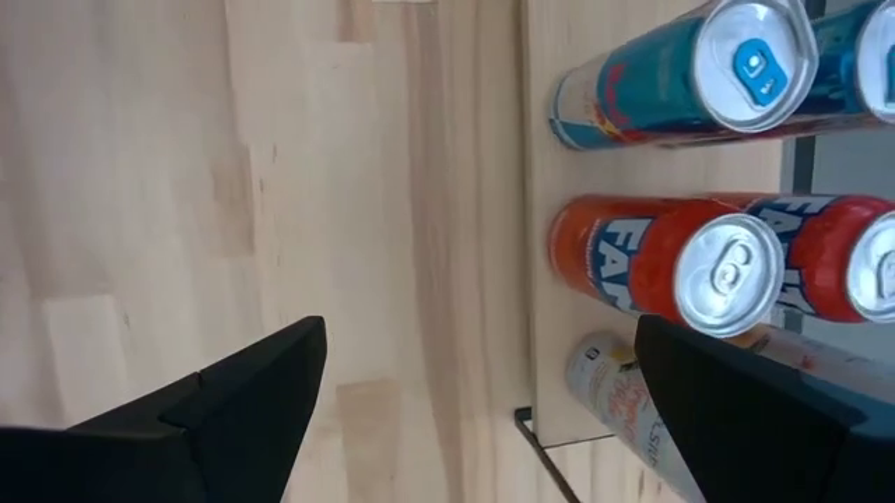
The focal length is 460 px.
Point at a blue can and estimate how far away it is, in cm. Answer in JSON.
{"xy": [709, 76], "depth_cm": 16.6}
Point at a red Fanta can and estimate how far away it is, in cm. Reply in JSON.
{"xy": [676, 259], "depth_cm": 18.9}
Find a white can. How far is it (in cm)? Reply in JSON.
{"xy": [604, 376], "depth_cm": 28.1}
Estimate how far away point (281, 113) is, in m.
0.304
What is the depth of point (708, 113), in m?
0.168
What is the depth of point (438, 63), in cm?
31.8
